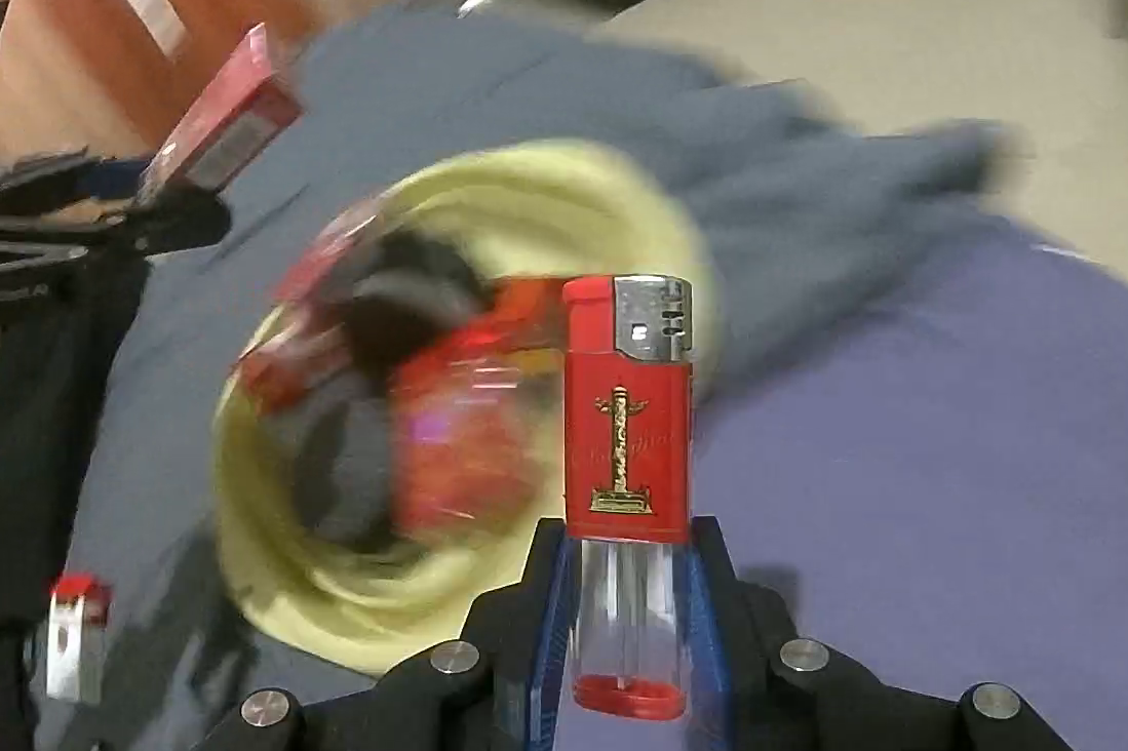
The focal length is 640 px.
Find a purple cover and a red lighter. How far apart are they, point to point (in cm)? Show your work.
Purple cover: pixel (966, 496), depth ≈ 24.2 cm
Red lighter: pixel (629, 324), depth ≈ 11.1 cm
Gap in the image plane ≈ 15.6 cm
Depth gap = 24.2 - 11.1 = 13.1 cm
Total distance = √(gap in the image plane² + depth gap²) = √(15.6² + 13.1²) = 20.4 cm
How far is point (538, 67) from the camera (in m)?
0.49
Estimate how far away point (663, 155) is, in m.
0.39
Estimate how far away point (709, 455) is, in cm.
29.3
